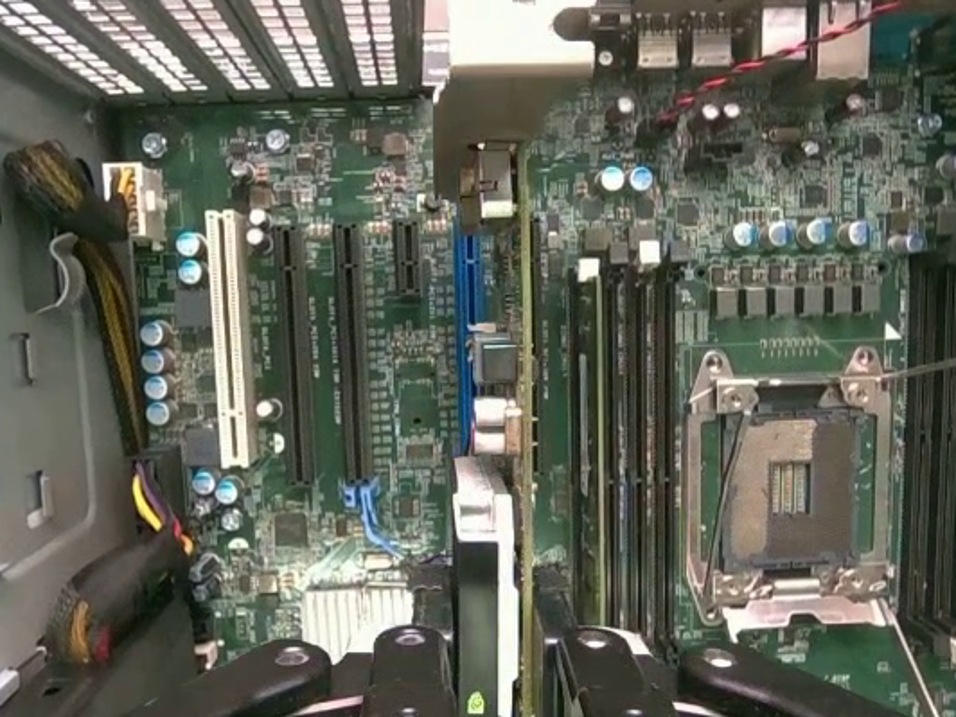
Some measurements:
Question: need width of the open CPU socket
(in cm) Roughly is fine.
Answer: roughly 8 cm

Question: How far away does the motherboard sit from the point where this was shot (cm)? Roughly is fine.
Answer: roughly 24 cm

